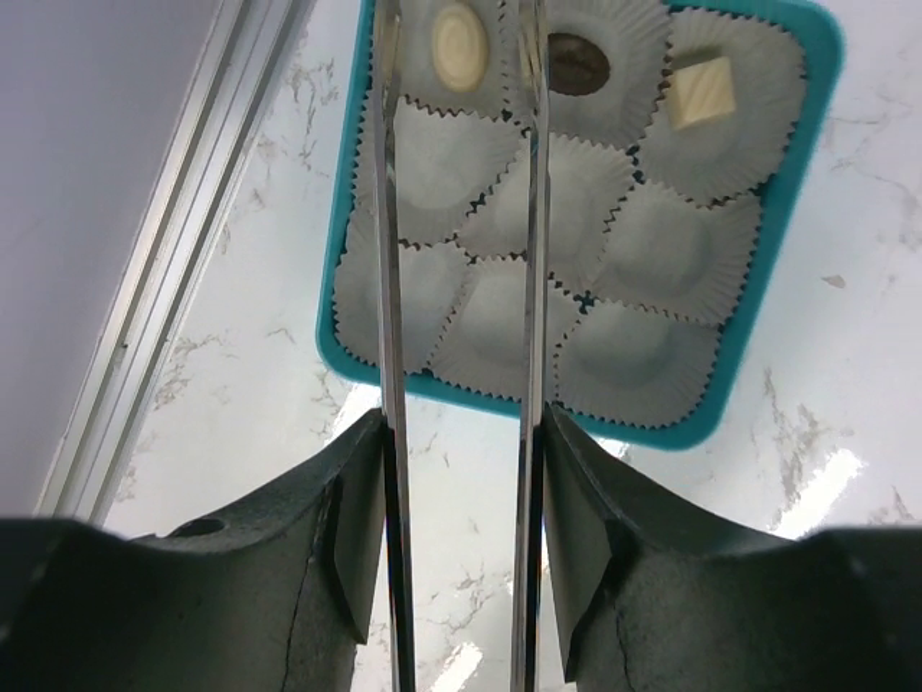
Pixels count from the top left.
Which half of the picture would contain the part of the tray near (811, 25), right or left, after a flip that keeps the top and bottom edges where they are?
Answer: left
If the camera pans steadily, which direction, left or right, keeps the tray near (811, 25) in view the longest?
Answer: right
